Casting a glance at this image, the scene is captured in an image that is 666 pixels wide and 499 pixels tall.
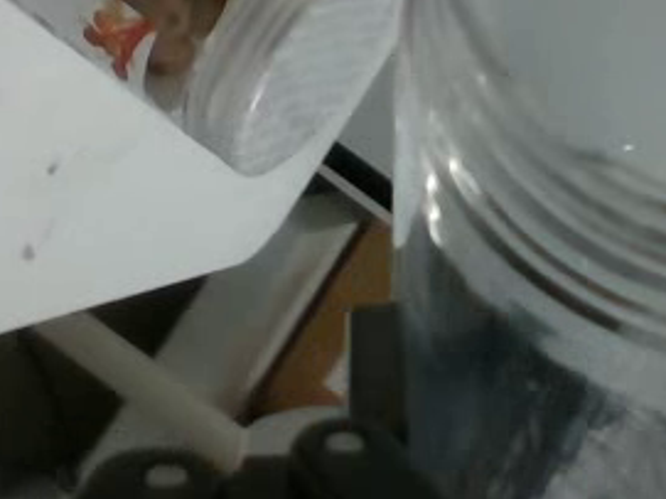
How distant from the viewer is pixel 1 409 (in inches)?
62.12

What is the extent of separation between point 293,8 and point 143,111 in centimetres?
27.4

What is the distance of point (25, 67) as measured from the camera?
0.508 meters

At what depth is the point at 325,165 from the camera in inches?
39.84

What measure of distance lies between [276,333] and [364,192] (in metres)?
0.427

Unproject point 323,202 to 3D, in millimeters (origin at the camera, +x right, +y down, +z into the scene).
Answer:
(-9, -43, 1358)

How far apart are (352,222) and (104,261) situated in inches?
28.26

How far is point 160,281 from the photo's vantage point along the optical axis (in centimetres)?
76.1

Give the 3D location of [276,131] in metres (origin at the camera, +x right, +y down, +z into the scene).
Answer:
(-0.014, -0.030, 0.373)

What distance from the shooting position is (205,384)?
4.408 ft

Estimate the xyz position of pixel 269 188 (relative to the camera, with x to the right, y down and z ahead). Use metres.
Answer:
(-0.035, -0.033, 0.806)

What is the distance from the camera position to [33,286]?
63.1 cm

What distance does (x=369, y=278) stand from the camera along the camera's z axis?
1.432 meters

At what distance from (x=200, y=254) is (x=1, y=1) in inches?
12.83

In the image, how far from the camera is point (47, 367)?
4.740ft

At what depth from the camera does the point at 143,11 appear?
0.355m
